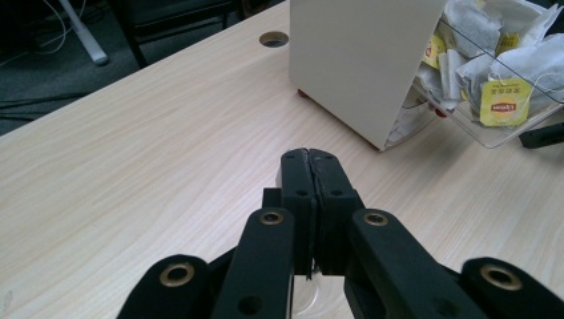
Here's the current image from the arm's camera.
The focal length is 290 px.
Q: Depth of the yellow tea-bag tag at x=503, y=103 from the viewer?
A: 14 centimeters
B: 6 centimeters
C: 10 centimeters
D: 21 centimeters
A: D
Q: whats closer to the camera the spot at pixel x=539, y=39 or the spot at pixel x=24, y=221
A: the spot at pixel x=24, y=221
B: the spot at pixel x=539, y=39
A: B
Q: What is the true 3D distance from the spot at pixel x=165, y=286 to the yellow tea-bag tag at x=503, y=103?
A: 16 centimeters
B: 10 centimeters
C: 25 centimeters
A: C
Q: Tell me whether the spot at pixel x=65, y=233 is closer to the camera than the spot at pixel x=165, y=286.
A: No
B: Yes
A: A
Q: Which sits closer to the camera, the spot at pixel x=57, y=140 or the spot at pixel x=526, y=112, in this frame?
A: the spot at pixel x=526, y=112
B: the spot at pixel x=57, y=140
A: A
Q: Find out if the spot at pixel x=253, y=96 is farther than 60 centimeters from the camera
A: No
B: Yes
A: A
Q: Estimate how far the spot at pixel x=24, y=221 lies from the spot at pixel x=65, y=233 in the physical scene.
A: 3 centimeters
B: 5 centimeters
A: B
